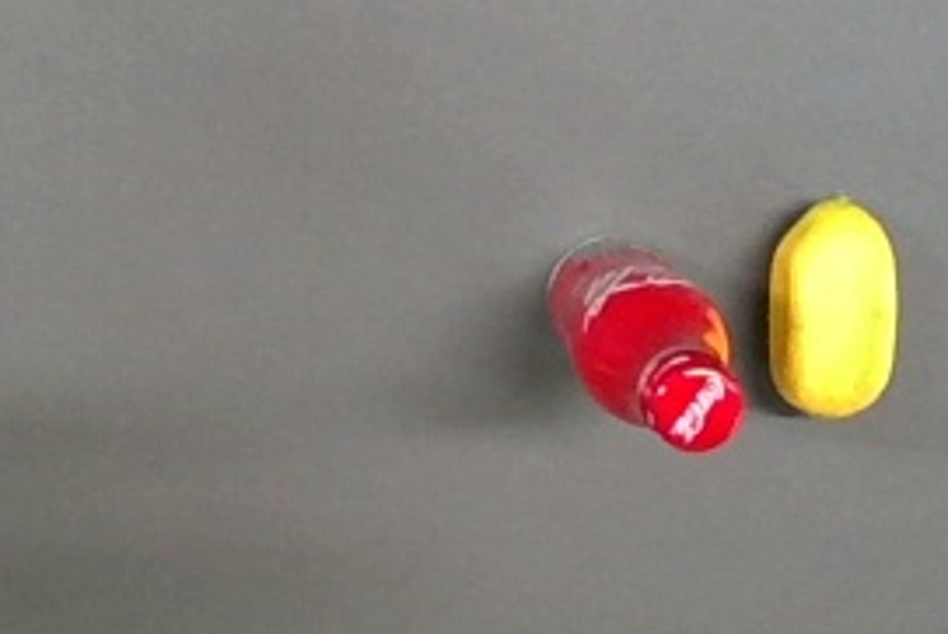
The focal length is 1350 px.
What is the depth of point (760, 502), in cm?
57.7
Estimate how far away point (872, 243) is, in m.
0.516
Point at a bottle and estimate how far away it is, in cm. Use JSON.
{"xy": [645, 334], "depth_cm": 42.2}
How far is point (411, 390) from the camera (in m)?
0.571
